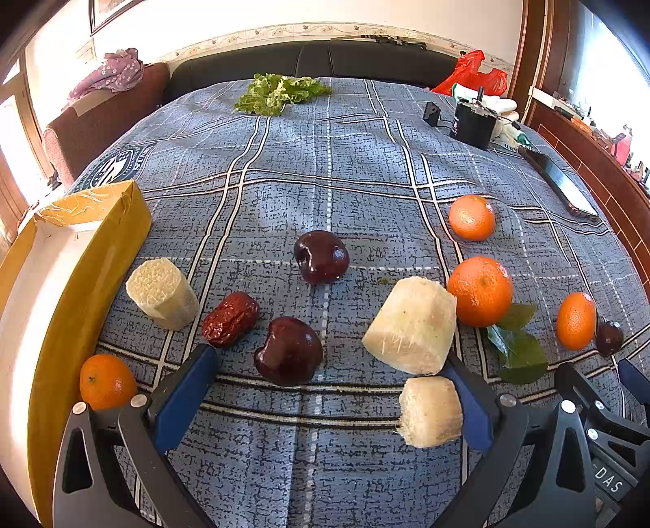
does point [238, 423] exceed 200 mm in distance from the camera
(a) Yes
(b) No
(b) No

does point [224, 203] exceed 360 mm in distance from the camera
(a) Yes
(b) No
(b) No

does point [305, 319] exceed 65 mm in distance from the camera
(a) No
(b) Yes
(b) Yes

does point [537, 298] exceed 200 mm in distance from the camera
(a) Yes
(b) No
(b) No

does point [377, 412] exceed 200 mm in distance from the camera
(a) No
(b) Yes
(a) No

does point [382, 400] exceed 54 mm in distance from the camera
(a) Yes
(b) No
(a) Yes

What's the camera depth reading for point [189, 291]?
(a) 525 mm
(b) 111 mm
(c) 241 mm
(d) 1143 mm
(b) 111 mm

